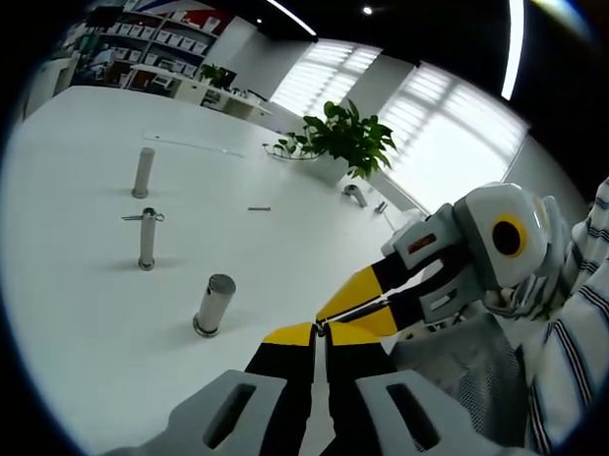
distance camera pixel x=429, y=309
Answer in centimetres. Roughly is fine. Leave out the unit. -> 12
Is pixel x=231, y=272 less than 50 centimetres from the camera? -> Yes.
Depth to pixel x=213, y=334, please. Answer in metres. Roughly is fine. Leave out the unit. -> 0.15
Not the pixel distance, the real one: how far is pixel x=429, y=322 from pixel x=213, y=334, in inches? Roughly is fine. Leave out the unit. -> 7
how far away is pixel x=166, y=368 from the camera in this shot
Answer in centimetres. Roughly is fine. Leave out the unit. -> 10
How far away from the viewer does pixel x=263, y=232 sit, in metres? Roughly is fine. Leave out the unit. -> 0.32
